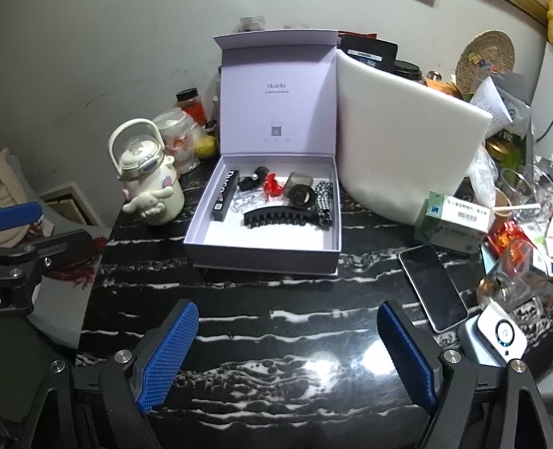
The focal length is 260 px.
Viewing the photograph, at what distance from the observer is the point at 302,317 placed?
33.2 cm

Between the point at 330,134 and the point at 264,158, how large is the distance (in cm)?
13.5

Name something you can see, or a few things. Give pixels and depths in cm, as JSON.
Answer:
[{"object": "phone", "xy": [432, 288], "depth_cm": 33.1}]

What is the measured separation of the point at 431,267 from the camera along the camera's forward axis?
35.3cm

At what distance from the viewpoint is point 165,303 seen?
35.7 cm

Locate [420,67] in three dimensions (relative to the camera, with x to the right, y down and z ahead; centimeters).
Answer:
(41.1, -46.2, 56.3)

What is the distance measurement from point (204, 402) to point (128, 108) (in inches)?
29.89

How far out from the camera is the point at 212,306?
1.153 feet

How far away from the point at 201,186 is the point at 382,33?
610mm

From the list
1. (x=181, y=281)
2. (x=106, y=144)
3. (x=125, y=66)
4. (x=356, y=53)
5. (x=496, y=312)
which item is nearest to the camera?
(x=496, y=312)

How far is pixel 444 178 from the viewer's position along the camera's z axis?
326 millimetres

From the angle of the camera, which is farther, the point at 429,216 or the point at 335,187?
the point at 335,187

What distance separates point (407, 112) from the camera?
296mm

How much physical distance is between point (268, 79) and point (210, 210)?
0.883 feet

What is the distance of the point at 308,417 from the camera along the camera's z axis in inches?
9.52

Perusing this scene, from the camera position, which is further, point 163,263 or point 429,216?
point 163,263

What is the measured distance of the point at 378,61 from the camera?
1.273 feet

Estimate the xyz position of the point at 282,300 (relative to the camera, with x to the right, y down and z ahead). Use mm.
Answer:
(8, 106, 351)
